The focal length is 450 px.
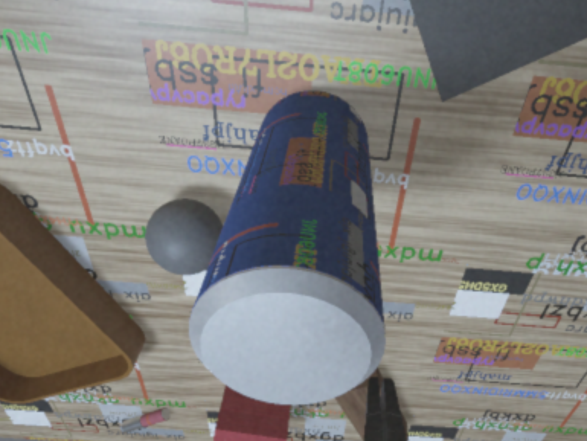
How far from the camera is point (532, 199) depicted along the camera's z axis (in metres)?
0.232

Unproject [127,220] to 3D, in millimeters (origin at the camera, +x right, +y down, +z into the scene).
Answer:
(-92, 1, 265)

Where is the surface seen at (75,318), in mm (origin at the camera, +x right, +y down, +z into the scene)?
(-145, 67, 310)

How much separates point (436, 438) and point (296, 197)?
32.8 centimetres

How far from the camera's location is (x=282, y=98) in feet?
0.699

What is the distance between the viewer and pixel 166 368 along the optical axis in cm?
33.8

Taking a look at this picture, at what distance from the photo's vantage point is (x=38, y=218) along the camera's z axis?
0.270m

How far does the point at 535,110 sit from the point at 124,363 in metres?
0.297

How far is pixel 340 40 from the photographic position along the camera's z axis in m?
0.202

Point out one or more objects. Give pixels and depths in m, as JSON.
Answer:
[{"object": "cube", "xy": [249, 432], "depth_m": 0.293}, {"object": "can", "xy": [296, 261], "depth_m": 0.107}, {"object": "battery", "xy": [145, 420], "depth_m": 0.365}, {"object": "ball", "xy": [183, 235], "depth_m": 0.223}]

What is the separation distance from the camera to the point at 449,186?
9.17 inches

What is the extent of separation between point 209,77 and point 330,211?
0.382 ft

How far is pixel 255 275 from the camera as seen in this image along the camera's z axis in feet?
0.348

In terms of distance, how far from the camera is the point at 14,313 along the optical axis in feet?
1.026
